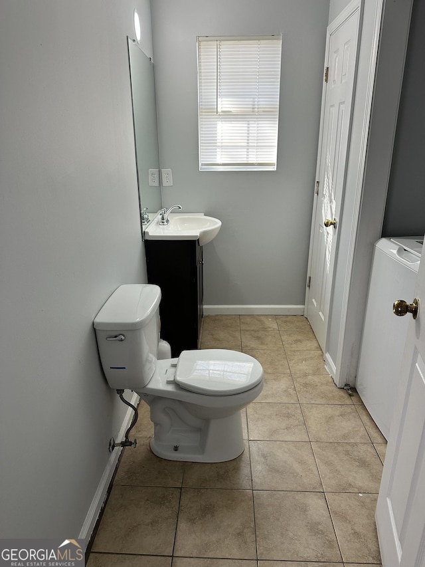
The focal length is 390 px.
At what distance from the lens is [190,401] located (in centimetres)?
170

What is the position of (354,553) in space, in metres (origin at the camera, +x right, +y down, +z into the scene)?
(0.52, 0.99, 1.44)

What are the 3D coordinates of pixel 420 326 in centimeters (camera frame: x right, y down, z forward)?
(61, 12, 114)

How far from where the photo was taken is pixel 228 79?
284 centimetres

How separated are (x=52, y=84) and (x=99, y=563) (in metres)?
1.62

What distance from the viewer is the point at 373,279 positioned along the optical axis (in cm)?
208

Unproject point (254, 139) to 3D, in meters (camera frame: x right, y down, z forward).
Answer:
(0.31, -1.09, 2.97)

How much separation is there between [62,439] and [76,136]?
3.28 feet

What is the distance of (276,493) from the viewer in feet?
5.56

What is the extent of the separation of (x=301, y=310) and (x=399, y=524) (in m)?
2.24

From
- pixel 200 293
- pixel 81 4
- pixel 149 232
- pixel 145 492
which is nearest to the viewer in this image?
pixel 81 4

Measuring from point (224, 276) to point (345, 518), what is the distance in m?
2.06

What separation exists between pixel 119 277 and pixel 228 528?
118cm

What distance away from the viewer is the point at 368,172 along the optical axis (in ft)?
6.42

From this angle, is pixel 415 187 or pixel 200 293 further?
pixel 200 293

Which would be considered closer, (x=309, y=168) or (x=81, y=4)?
(x=81, y=4)

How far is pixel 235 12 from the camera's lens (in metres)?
2.69

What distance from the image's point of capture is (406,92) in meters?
1.85

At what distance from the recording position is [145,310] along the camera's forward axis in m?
1.67

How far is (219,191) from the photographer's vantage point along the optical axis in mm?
3064

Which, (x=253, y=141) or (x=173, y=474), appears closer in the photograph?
(x=173, y=474)

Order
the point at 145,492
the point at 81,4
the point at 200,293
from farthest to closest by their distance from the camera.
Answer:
the point at 200,293, the point at 145,492, the point at 81,4

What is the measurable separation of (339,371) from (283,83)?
6.68 ft
